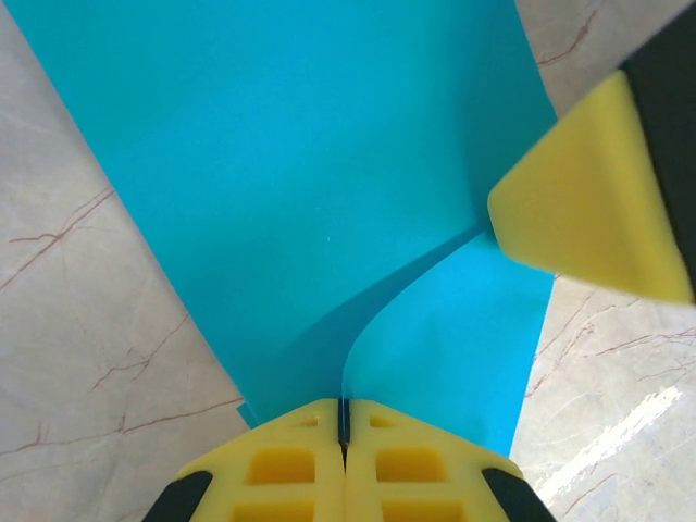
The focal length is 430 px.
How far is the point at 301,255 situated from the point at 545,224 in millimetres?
47

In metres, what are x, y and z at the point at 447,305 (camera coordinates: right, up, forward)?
(0.024, -0.010, 0.098)

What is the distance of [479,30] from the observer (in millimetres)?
96

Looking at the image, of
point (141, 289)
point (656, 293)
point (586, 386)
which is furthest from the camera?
point (586, 386)

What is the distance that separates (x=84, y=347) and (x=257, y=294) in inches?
1.36

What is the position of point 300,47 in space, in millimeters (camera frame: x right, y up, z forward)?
(-8, 44, 87)

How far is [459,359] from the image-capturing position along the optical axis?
99mm

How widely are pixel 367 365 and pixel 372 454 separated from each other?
0.03 metres

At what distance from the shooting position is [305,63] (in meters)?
0.09

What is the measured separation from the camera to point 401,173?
0.308 feet

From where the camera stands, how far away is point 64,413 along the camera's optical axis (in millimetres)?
82

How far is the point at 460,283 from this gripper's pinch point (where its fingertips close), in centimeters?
4.1

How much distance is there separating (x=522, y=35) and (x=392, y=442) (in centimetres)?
9.4

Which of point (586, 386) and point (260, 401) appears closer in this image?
point (260, 401)

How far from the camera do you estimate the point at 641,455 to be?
11.6cm

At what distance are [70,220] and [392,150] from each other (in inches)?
2.59

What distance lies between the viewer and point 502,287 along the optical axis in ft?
0.33

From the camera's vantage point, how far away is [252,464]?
6.8 centimetres

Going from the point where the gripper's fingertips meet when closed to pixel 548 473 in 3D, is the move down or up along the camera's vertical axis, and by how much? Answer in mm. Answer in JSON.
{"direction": "down", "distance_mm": 19}

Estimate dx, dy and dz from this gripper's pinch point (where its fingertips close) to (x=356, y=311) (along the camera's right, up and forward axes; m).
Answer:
(0.002, 0.024, 0.001)

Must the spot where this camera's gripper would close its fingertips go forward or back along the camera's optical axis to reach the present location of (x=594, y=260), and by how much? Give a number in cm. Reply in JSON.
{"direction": "back", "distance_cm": 2.4}

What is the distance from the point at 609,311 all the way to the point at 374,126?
3.07 inches

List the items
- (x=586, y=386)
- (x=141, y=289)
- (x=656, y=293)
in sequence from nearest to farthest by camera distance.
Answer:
(x=656, y=293) < (x=141, y=289) < (x=586, y=386)

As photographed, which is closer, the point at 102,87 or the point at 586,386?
the point at 102,87

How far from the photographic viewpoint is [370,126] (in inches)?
3.61

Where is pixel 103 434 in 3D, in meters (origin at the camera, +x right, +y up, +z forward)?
(-0.047, -0.034, 0.084)
